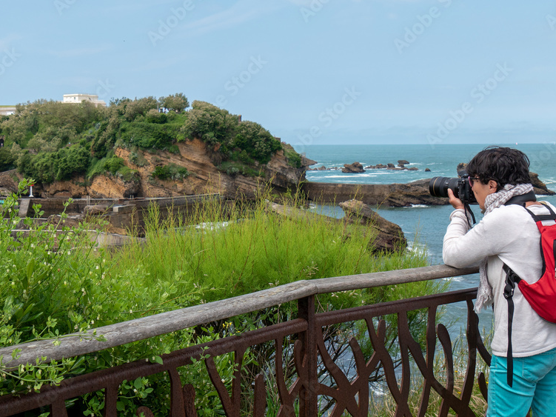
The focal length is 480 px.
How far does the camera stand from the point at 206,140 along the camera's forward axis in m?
48.1

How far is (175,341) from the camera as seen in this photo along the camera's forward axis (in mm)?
1745

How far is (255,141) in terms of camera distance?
4996 centimetres

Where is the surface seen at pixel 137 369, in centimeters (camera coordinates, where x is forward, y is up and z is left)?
(134, -45, 39)

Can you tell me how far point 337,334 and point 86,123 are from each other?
2671 inches

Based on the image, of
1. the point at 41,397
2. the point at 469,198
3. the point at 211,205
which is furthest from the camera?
the point at 211,205

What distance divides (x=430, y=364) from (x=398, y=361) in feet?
6.81

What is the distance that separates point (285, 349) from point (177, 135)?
1831 inches

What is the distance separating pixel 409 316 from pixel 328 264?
1.20 meters

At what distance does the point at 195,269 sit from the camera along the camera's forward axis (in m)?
2.74

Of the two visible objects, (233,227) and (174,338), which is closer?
(174,338)

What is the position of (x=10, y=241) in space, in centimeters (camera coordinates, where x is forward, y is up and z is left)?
(128, -9, 72)

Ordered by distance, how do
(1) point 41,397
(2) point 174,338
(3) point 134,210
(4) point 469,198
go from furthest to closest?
(3) point 134,210, (4) point 469,198, (2) point 174,338, (1) point 41,397

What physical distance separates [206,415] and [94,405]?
1.80 ft

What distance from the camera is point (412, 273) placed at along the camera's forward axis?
1967 mm

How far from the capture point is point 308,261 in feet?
9.50

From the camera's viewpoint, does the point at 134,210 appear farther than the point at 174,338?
Yes

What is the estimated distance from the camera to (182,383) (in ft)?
5.48

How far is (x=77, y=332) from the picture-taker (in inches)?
46.2

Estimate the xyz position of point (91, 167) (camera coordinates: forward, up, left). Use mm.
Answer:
(50354, 4366, 19662)

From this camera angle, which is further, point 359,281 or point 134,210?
point 134,210

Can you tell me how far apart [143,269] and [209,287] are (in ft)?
1.19

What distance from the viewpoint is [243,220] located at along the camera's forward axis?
3263 millimetres
